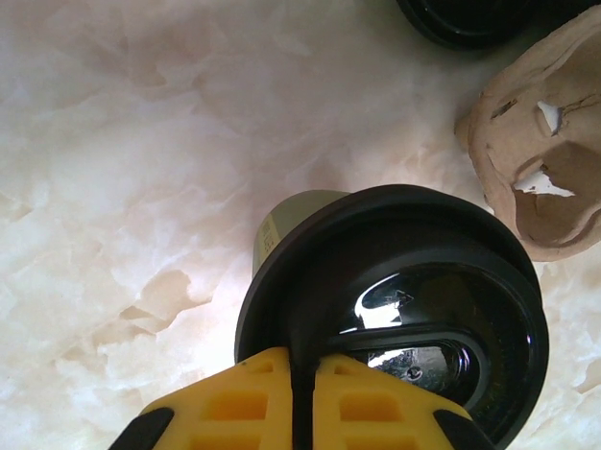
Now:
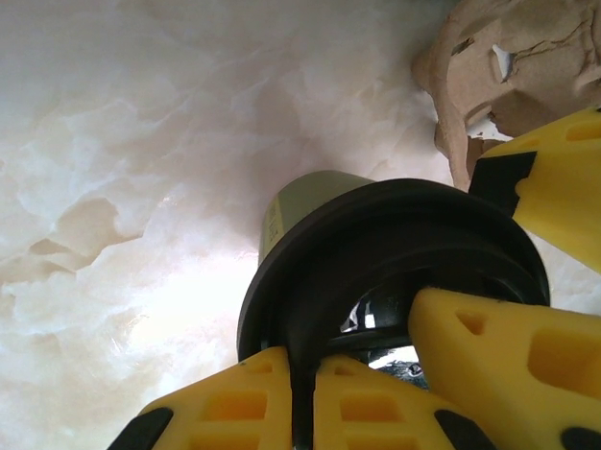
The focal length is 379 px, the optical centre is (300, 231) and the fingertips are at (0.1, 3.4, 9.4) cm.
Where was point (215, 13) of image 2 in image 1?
[269, 107]
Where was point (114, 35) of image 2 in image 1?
[187, 135]
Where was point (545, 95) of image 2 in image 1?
[600, 145]
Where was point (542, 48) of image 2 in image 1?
[591, 101]
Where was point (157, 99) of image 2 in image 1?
[223, 183]
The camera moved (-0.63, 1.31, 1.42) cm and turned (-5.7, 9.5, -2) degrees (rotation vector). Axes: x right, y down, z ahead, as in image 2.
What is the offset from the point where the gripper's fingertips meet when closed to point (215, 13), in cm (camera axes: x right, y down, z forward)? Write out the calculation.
In image 1: (269, 107)
Lens distortion: small
Without the rotation = (269, 107) rotated by (5.7, -9.5, 2) degrees = (207, 57)
Disparity in y = 57 - 13 = 44 px
Pixels from centre = 57 - 231 = -174 px
Depth = (focal length * move down - pixels from centre * move ahead) / disparity = (379 * 1.31 - (-174) * 1.42) / 44 = (496.49 - (-247.08)) / 44 = 743.57 / 44 = 16.9 cm
Right of the camera = (x - centre x) * depth / focal length = (215 - 300) * 16.9 / 379 = -3.8 cm
Down from the camera = (y - centre y) * depth / focal length = (13 - 231) * 16.9 / 379 = -9.7 cm
Offset = (right, down, depth) - fingertips = (-3.8, -9.7, 16.9) - (0.1, 3.4, 9.4) = (-3.9, -13.1, 7.5) cm
If I closed now, would that point be between the fingertips? no
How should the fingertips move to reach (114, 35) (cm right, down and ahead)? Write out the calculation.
In image 1: (187, 135)
Lens distortion: small
Without the rotation = (187, 135) rotated by (5.7, -9.5, 2) degrees = (114, 80)
Disparity in y = 80 - 35 = 45 px
Pixels from centre = 80 - 231 = -151 px
Depth = (focal length * move down - pixels from centre * move ahead) / disparity = (379 * 1.31 - (-151) * 1.42) / 45 = (496.49 - (-214.42)) / 45 = 710.91 / 45 = 15.8 cm
Right of the camera: about -7.9 cm
Down from the camera: about -8.3 cm
Offset = (right, down, depth) - fingertips = (-7.9, -8.3, 15.8) - (0.1, 3.4, 9.4) = (-8.0, -11.7, 6.4) cm
If I closed now, would that point be between the fingertips? no
